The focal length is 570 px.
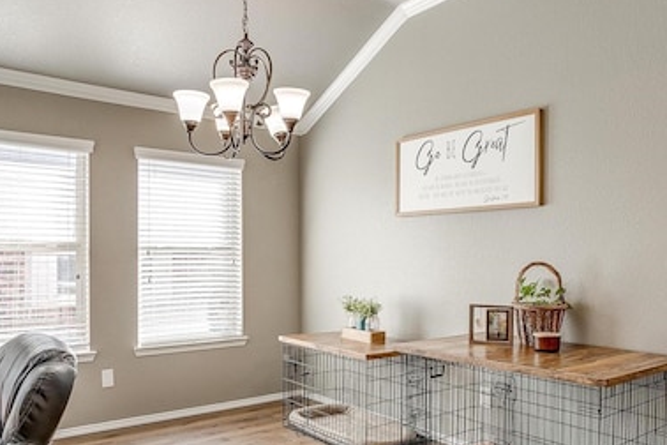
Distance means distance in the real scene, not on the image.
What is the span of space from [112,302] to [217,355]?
95cm

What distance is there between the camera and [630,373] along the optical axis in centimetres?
226

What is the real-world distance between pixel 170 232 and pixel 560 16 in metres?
2.94

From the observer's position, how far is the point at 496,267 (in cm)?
336

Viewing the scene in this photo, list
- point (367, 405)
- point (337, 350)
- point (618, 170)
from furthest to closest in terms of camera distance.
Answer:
1. point (367, 405)
2. point (337, 350)
3. point (618, 170)

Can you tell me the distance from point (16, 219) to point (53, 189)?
310mm

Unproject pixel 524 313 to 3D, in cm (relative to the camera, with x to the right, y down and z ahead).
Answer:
(96, 46, 285)

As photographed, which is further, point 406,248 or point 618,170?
point 406,248

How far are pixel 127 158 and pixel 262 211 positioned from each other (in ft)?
3.83

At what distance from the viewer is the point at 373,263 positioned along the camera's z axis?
4.20 m

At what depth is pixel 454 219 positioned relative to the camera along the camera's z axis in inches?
142

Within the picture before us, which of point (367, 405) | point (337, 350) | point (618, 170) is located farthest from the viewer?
point (367, 405)

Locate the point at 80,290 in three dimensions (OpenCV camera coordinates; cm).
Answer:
(-177, 48, 385)

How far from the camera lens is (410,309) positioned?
387cm

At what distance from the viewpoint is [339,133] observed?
4.55m

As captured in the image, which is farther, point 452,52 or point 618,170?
point 452,52

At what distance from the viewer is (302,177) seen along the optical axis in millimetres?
4947

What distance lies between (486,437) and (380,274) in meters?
1.34

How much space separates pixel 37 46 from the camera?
3.49 meters

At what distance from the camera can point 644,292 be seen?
2756 mm

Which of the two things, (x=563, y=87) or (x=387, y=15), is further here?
(x=387, y=15)

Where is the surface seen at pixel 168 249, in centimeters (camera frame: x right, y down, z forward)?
(-126, 22, 426)

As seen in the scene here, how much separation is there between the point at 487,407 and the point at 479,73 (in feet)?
6.59
